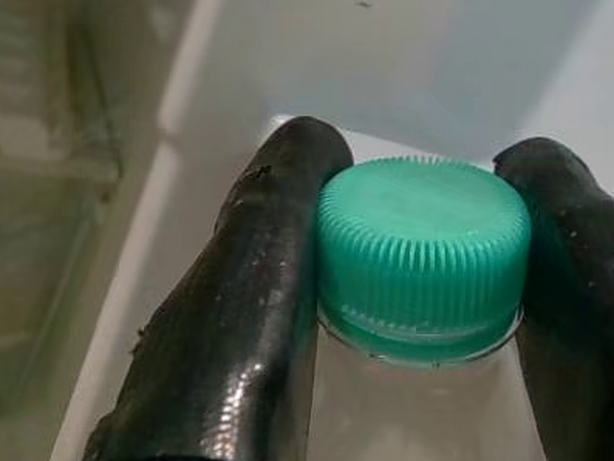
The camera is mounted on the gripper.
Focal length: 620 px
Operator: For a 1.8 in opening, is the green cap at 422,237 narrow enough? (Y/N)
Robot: Y
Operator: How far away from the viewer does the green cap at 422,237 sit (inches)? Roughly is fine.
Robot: approx. 3 in
